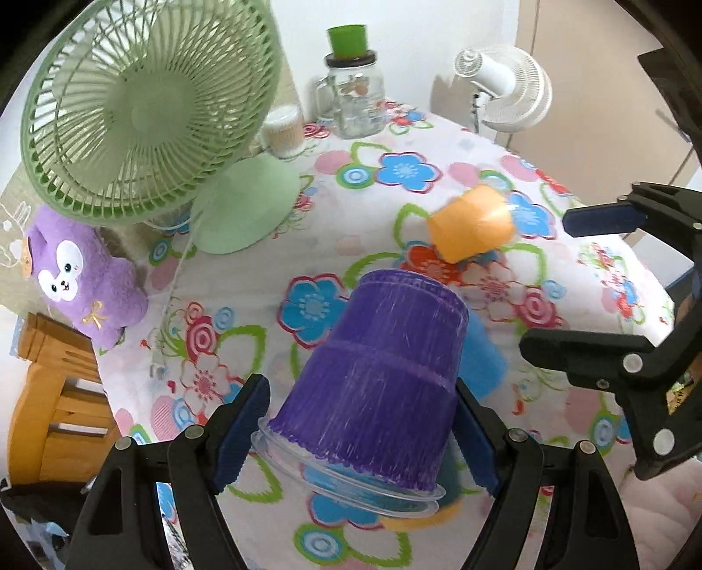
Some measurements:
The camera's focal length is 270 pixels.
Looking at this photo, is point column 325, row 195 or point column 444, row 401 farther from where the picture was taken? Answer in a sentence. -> For point column 325, row 195 versus point column 444, row 401, the deeper object is point column 325, row 195.
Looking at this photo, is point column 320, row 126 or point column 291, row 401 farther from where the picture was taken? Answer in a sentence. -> For point column 320, row 126 versus point column 291, row 401, the deeper object is point column 320, row 126.
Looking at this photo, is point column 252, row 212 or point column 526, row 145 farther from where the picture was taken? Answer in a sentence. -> For point column 252, row 212 versus point column 526, row 145, the deeper object is point column 526, row 145.
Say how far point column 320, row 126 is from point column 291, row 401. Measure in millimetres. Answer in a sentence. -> Going straight from point column 320, row 126 to point column 291, row 401 covers 468 mm.
